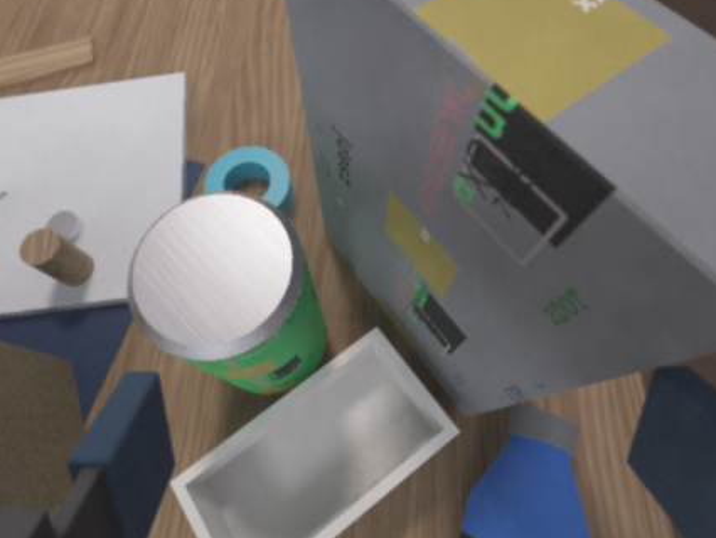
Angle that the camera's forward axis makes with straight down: 21°
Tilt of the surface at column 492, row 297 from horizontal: 90°
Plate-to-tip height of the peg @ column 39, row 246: 0.04 m
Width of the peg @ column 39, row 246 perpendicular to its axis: 0.02 m
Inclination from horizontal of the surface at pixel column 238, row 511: 0°
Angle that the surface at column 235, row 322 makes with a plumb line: 90°
